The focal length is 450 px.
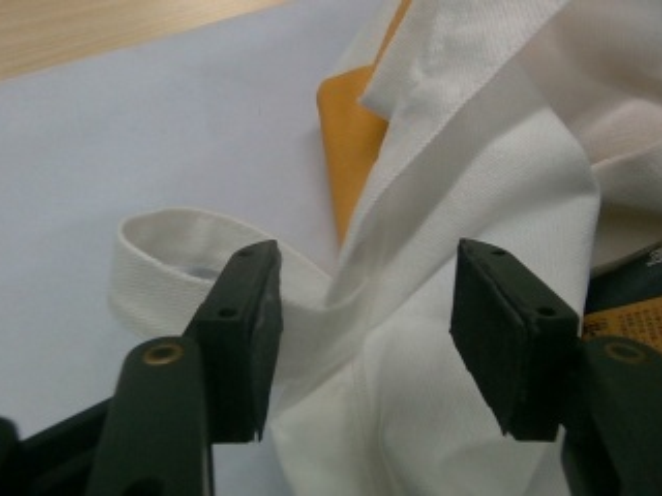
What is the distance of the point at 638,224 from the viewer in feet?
0.487

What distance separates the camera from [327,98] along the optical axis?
0.184 meters

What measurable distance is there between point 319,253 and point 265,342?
4.33 inches

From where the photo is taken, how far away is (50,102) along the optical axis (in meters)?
0.205

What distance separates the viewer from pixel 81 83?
0.211m

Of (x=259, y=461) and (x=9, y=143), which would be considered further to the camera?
(x=9, y=143)

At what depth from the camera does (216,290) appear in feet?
0.272

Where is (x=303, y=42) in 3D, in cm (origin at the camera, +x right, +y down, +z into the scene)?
(-1.5, -11.1, 24.0)

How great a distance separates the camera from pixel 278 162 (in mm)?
209

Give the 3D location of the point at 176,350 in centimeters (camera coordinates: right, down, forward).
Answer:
(-2.4, 1.6, 7.0)

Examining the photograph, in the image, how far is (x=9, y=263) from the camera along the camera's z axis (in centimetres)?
17.4

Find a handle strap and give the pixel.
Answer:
(156,249)

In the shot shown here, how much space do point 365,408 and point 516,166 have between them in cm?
8.1

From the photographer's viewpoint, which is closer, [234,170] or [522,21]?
[522,21]

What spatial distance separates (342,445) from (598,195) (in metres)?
0.106

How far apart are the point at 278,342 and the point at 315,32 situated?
204mm

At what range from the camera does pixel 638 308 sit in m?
0.118

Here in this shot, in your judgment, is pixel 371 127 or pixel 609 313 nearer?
pixel 609 313
